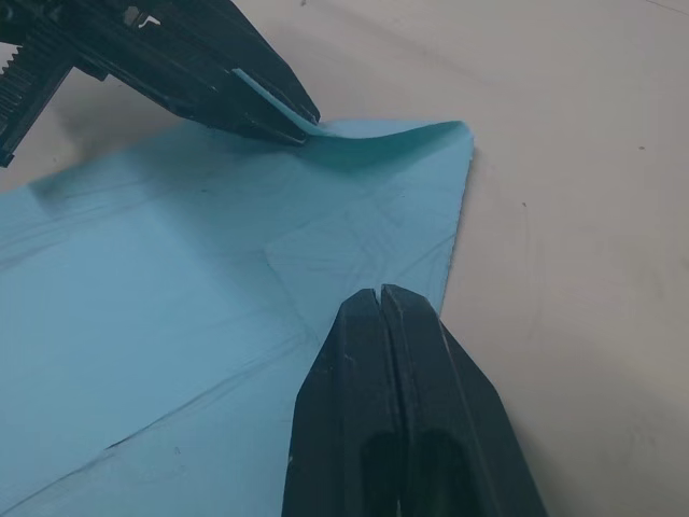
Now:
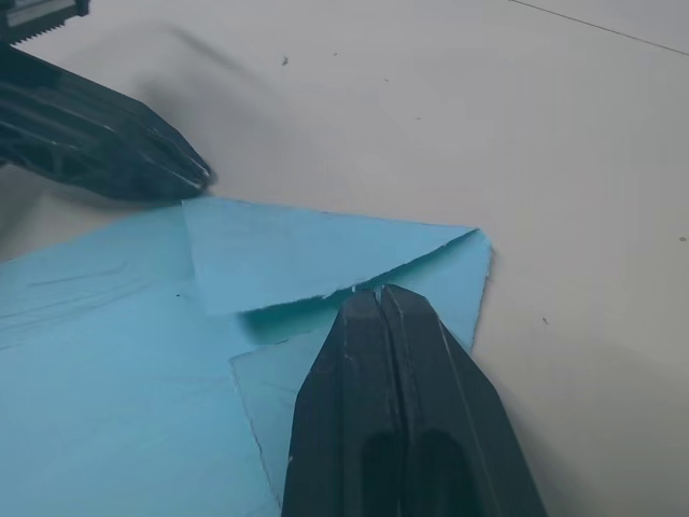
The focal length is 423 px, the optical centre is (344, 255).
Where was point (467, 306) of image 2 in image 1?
[435, 187]
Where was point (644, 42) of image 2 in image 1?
out of view
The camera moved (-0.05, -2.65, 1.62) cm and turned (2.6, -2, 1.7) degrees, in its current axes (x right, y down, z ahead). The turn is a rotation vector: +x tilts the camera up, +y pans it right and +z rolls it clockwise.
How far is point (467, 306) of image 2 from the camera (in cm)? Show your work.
In image 1: (435, 187)
Lens distortion: small
With the camera's turn undone = (435, 187) rotated by (-2.6, 2, -1.7) degrees = (448, 203)
Disparity in y = 203 - 306 = -103 px
Pixels from centre = 203 - 255 = -52 px
Depth = (focal length * move down - pixels from centre * move ahead) / disparity = (423 * (-2.65) - (-52) * 1.62) / (-103) = (-1120.95 - (-84.24)) / (-103) = -1036.71 / (-103) = 10.1 cm
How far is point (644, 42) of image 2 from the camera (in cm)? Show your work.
In image 1: out of view, so can't triangulate
Estimated depth ~ 15.1 cm
